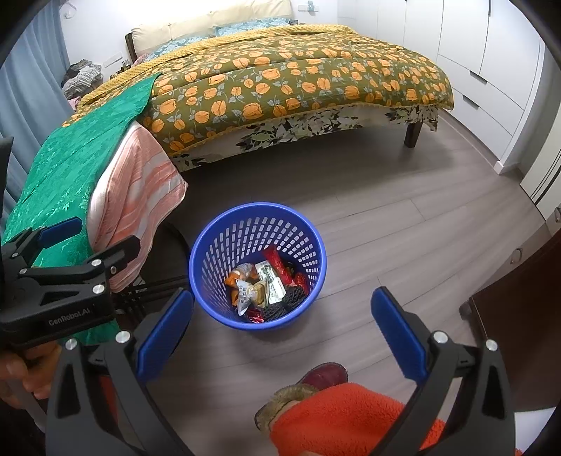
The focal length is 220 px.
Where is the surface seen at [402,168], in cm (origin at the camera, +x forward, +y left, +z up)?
(84.1, -55.7, 28.9)

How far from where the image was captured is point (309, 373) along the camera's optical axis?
1.470ft

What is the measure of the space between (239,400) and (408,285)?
603 millimetres

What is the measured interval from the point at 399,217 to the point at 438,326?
412mm

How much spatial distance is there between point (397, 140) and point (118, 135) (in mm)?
1185

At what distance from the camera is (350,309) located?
22.15 inches

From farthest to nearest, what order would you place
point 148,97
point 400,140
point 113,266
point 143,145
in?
point 400,140
point 148,97
point 143,145
point 113,266

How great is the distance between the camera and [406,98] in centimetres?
56.4

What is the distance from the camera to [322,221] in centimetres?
72.1

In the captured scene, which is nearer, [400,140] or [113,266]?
[113,266]

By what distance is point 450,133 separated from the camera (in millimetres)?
1029

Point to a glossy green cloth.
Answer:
[69, 168]

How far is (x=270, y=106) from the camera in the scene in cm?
49.6

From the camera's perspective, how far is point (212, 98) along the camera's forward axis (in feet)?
1.55

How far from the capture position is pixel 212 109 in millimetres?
478

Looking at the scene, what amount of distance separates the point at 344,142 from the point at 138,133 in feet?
2.91

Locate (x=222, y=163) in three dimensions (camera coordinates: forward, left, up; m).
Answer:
(0.915, 0.261, 0.308)

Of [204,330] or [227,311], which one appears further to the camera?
[204,330]
